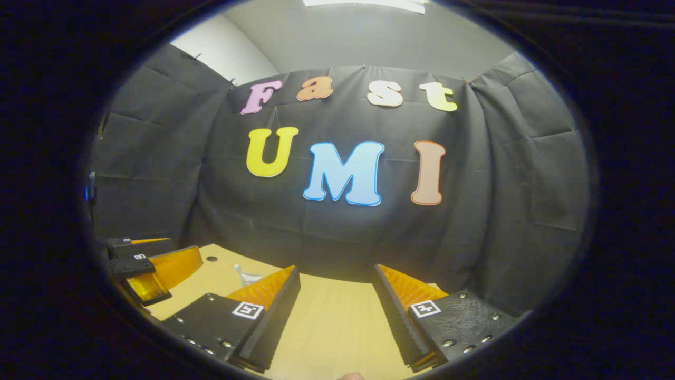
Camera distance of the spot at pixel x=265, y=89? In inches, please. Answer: 31.9 inches
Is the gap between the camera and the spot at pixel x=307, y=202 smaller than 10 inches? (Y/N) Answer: N
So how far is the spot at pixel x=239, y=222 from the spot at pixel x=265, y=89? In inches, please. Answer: 36.2 inches
